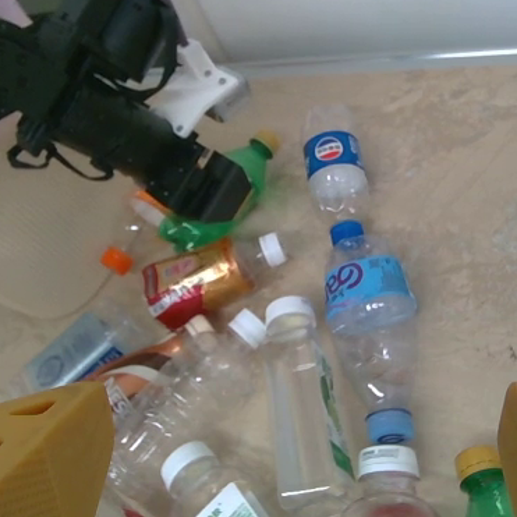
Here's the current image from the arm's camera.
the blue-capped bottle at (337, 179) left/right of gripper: right
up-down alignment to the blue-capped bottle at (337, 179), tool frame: 13 centimeters down
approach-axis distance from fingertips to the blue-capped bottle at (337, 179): 40 centimeters
